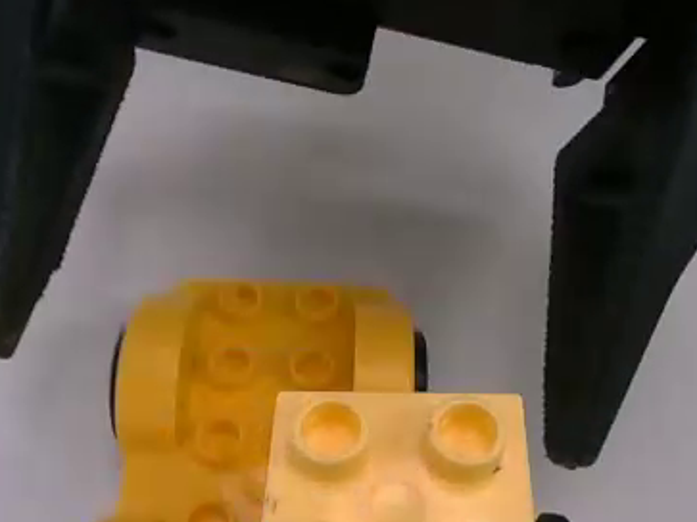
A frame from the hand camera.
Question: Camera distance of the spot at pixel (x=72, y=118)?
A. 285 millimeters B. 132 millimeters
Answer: B

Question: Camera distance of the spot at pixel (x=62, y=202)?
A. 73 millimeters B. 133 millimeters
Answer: B

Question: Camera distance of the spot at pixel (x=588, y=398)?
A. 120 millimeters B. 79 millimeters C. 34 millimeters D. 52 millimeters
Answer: A

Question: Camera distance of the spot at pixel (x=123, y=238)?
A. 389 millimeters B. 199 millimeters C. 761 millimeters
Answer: B

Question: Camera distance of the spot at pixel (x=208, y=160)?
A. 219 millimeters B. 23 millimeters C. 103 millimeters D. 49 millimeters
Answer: A

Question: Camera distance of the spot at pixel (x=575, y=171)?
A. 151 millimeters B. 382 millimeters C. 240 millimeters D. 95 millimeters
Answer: A

